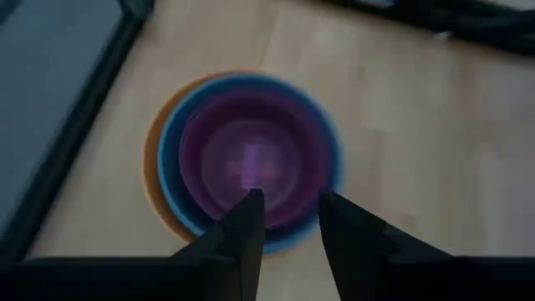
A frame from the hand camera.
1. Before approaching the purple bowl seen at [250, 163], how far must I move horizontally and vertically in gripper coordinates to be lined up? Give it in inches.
1.1 inches left, 1.6 inches down
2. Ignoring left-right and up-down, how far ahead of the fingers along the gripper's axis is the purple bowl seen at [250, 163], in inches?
Around 5.4 inches
